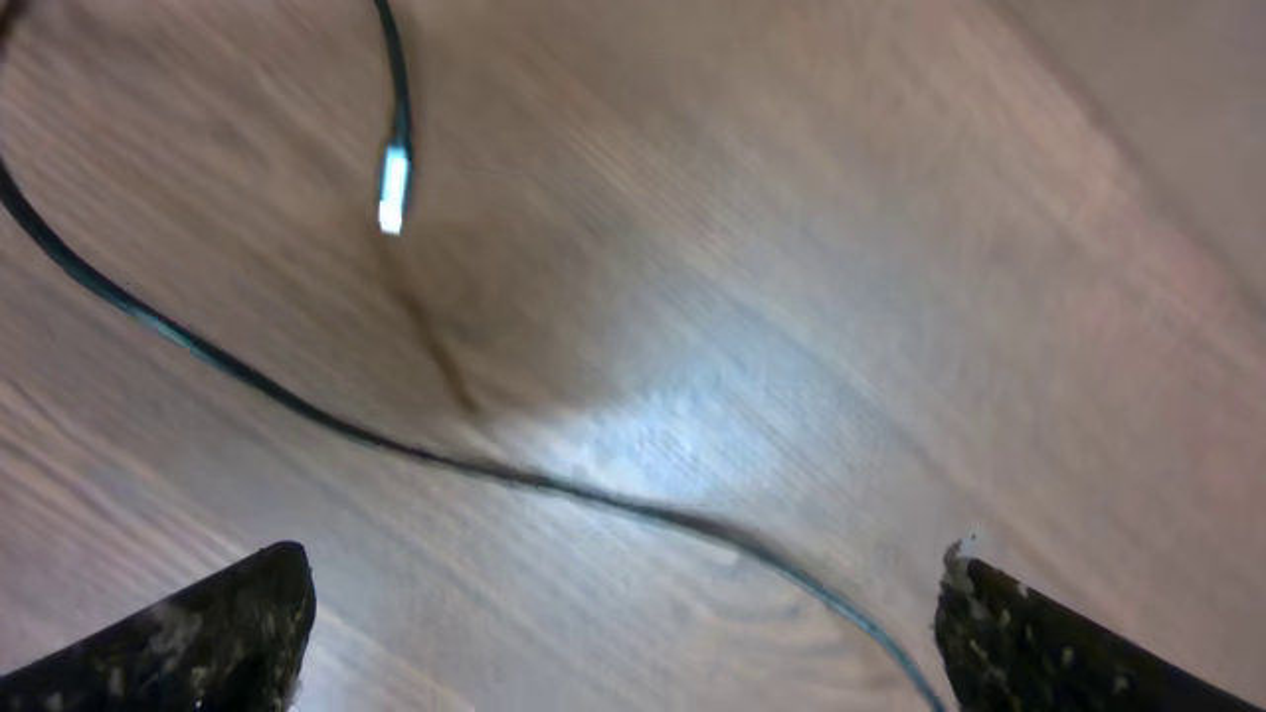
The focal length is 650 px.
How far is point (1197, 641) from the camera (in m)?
0.329
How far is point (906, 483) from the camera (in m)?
0.296
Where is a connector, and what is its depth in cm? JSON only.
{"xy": [398, 167], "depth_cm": 24.9}
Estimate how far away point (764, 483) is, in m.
0.285
